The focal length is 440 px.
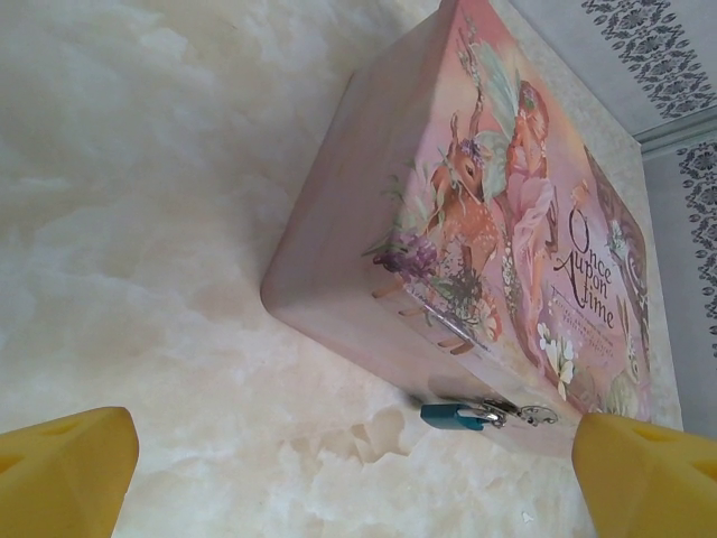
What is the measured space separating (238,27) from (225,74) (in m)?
0.030

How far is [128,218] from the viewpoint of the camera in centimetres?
17.2

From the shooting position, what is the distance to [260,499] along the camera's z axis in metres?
0.187

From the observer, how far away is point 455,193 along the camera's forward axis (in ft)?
0.562

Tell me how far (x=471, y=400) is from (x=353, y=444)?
64 millimetres

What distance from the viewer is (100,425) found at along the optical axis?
0.083 metres

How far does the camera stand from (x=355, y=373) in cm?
23.4

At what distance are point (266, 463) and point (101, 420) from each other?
0.401 ft

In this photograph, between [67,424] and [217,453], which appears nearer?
[67,424]

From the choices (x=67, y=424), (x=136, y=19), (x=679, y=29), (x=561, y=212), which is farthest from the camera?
(x=679, y=29)

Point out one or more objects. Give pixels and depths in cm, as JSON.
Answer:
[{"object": "teal padlock", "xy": [454, 417], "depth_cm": 22.7}]

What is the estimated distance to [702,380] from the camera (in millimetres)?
647

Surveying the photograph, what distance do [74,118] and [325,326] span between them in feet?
0.420

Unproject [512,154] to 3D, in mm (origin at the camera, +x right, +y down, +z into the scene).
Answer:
(77, -57, 210)

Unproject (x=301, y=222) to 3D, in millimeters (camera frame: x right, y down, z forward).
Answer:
(-23, -24, 208)

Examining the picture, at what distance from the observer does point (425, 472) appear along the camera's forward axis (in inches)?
10.05

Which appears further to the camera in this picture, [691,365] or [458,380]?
[691,365]

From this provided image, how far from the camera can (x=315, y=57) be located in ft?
0.839
